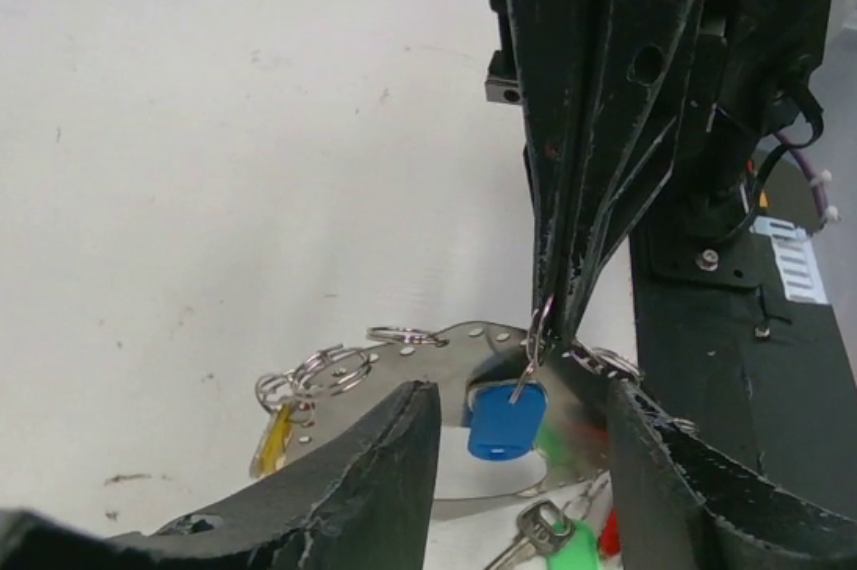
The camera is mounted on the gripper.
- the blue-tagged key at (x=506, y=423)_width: 2.2 cm
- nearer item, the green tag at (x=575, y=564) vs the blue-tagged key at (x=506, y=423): the blue-tagged key
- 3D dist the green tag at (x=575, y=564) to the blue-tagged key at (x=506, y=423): 12.0 cm
